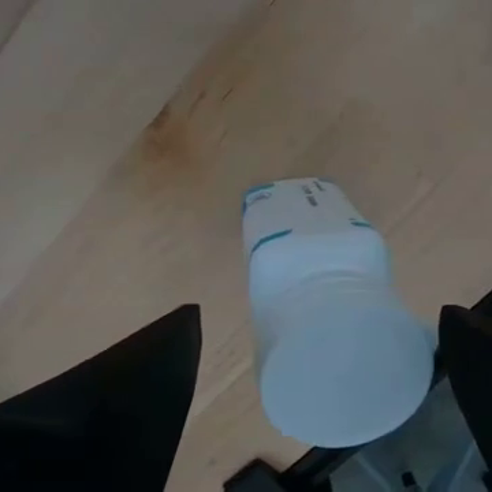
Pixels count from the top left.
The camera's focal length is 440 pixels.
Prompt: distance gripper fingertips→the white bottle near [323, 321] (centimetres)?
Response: 1.7 centimetres

